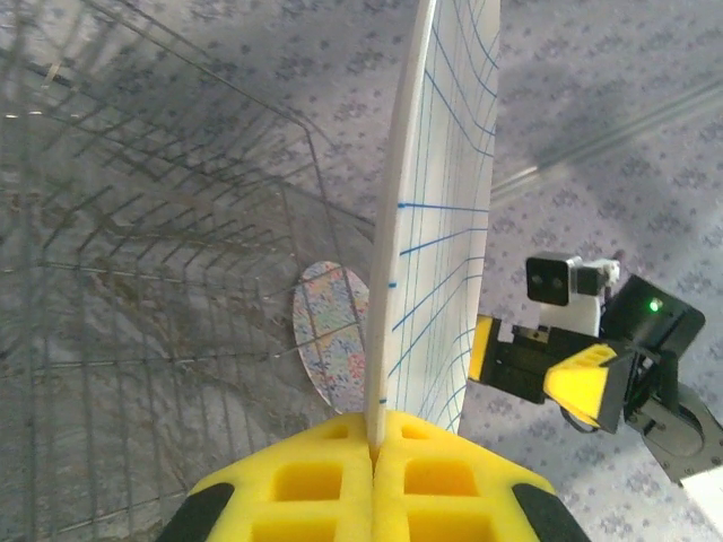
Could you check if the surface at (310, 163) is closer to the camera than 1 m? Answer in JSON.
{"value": true}
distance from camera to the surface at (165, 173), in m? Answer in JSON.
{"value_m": 0.508}
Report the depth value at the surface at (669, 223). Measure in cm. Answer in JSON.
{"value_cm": 77.2}
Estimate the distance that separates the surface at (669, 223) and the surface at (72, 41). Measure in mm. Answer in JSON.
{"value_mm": 897}
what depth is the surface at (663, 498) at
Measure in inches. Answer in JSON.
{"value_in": 28.4}
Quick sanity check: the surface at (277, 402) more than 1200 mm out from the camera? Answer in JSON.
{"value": false}
